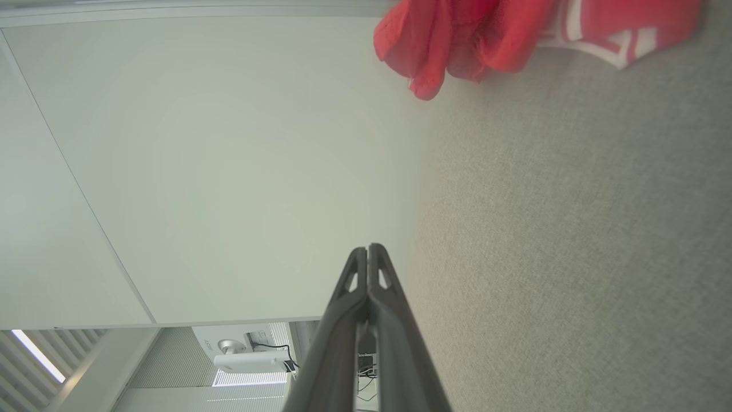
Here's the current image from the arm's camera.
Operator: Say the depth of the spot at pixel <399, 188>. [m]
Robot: It's roughly 0.861 metres from the lens.
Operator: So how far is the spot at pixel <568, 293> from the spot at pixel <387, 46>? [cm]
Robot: Around 18.6 centimetres.
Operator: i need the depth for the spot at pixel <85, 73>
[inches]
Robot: The camera is 24.8 inches from the spot at pixel <85, 73>.
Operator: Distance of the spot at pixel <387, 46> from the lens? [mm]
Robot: Close to 176 millimetres.
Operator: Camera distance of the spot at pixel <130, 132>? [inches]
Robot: Roughly 27.9 inches from the viewpoint.
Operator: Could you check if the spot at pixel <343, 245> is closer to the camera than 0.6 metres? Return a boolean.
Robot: False
